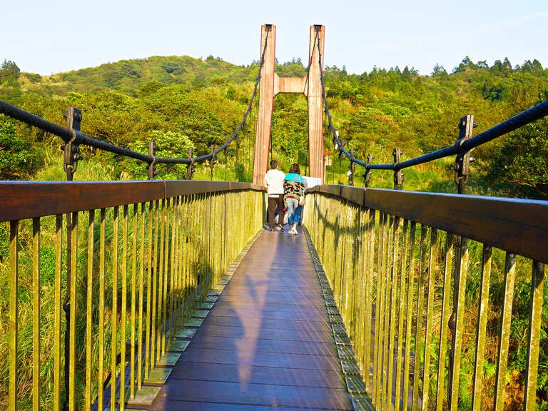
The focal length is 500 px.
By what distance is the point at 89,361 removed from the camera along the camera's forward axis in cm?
139

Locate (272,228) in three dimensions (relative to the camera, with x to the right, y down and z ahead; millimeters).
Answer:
(-35, 420, 9102)

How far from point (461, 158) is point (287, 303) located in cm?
178

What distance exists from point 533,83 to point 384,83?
40.6 feet

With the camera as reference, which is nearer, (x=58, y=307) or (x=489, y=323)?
(x=58, y=307)

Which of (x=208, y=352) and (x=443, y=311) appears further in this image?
(x=208, y=352)

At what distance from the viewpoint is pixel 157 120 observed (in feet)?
71.5

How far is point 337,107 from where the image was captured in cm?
3846

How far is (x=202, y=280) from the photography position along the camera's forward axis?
3224mm

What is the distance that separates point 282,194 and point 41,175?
13.6ft

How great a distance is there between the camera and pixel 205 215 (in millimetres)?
3110

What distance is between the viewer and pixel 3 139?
13263 mm

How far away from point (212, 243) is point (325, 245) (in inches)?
58.0

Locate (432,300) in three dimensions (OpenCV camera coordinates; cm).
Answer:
(37, 23, 121)

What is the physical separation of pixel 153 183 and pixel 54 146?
1338 cm

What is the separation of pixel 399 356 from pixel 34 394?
40.5 inches

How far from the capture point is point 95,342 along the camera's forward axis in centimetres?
359

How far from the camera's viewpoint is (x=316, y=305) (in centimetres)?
338

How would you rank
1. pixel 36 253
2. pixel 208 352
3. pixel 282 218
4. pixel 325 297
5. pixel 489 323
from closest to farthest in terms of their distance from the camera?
1. pixel 36 253
2. pixel 208 352
3. pixel 325 297
4. pixel 489 323
5. pixel 282 218

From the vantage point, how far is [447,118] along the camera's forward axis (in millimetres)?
24752

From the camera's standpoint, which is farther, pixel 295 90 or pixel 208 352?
pixel 295 90

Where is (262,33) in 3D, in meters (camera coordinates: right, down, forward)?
(-0.31, -4.46, 13.00)

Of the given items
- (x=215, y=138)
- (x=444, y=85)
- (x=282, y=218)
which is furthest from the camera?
(x=444, y=85)
